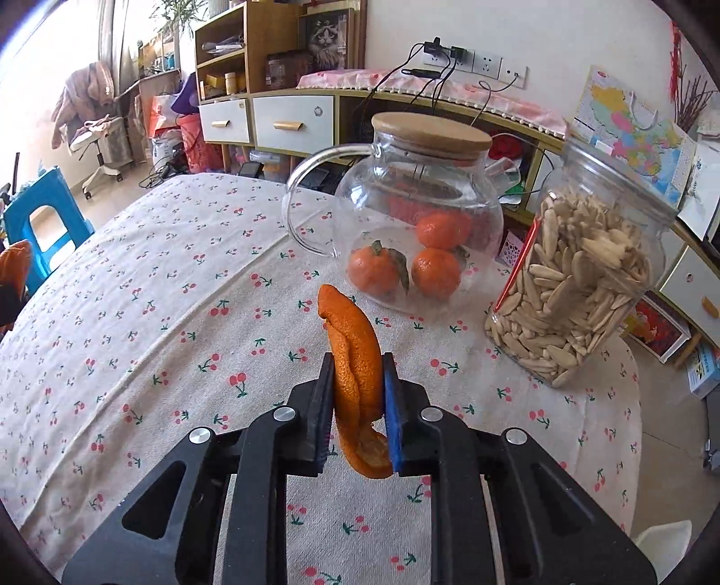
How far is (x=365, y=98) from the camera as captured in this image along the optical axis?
59.7 centimetres

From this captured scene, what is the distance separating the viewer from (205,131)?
0.97 meters

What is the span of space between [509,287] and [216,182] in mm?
419

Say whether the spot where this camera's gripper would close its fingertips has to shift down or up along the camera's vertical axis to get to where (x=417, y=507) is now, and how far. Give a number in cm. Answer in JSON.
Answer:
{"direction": "down", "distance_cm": 7.9}

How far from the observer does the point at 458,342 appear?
0.19 metres

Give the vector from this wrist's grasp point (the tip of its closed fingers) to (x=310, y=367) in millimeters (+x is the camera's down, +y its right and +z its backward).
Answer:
(12, -34, -46)

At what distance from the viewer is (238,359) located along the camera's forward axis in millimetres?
175

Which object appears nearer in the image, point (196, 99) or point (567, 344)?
point (567, 344)

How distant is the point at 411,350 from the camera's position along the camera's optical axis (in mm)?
186

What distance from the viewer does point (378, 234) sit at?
190mm

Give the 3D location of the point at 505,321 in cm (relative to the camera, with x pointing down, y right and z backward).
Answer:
(2.0, 10.3, -17.8)

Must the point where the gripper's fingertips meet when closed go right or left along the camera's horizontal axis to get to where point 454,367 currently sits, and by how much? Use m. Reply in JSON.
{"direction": "right", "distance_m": 0.063}

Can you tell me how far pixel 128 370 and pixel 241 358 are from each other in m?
0.10

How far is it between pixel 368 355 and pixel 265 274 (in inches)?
5.84

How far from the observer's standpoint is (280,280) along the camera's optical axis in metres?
0.23

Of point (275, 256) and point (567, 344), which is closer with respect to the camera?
point (567, 344)

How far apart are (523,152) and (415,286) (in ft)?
1.99

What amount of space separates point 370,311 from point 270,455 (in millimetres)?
153

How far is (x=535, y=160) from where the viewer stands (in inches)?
19.14

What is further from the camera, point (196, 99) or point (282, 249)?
point (196, 99)

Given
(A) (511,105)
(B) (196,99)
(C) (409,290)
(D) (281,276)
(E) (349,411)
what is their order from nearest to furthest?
(E) (349,411), (C) (409,290), (D) (281,276), (A) (511,105), (B) (196,99)

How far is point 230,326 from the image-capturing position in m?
0.19

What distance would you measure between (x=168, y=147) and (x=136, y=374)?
6.180 feet

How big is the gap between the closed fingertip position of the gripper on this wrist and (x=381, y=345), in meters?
0.06

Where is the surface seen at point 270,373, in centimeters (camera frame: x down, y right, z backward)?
(5.2, -5.9, -17.0)

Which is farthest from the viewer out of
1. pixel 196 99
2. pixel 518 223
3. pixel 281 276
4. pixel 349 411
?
pixel 196 99

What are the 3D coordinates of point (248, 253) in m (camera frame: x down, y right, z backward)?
(-0.038, -0.105, -0.245)
